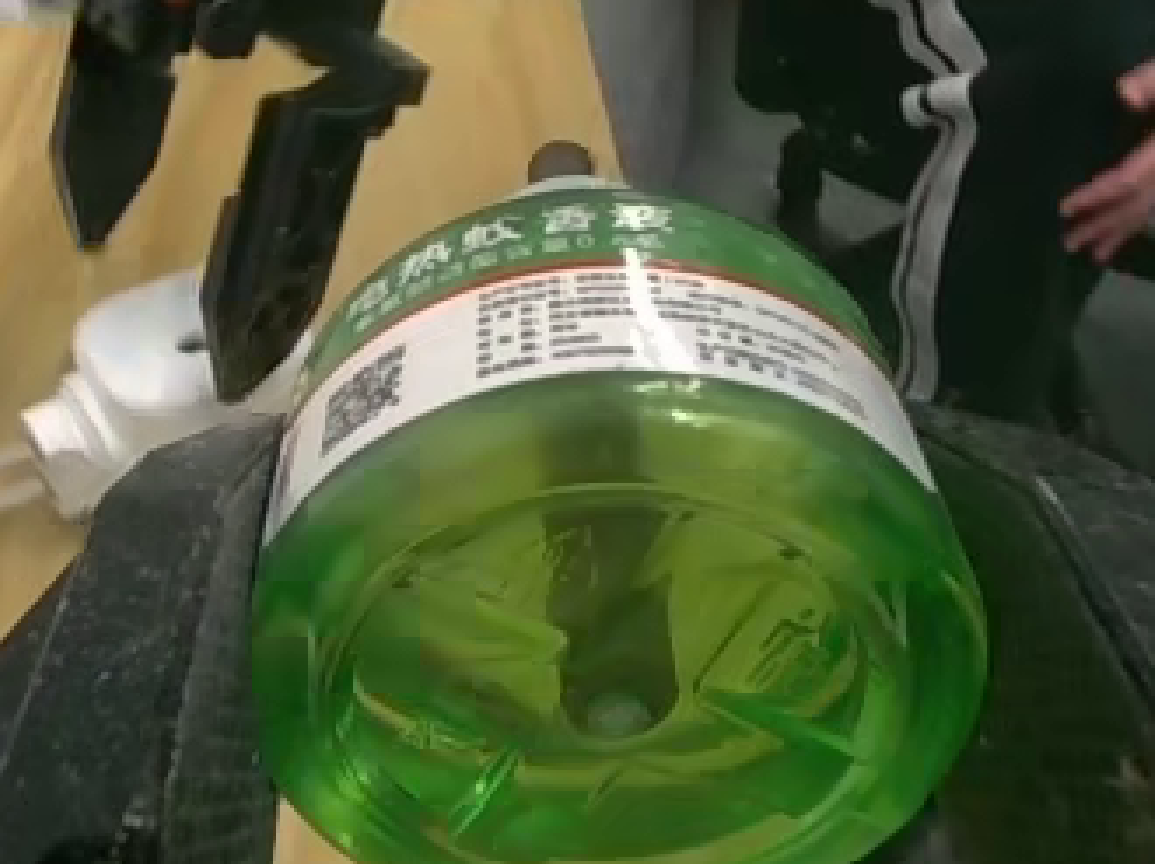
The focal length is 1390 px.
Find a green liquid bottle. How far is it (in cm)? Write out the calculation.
Position in the image: (617, 554)
Endpoints: (271, 496), (983, 629)
Span in the image = sqrt((983 - 271)**2 + (629 - 496)**2) = 724 px
Actual span ~ 4.0 cm
Distance = focal length * actual span / span in the image = 1390 * 4.0 / 724 = 7.7 cm
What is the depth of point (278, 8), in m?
0.279
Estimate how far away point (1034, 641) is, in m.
0.073
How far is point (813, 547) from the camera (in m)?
0.072
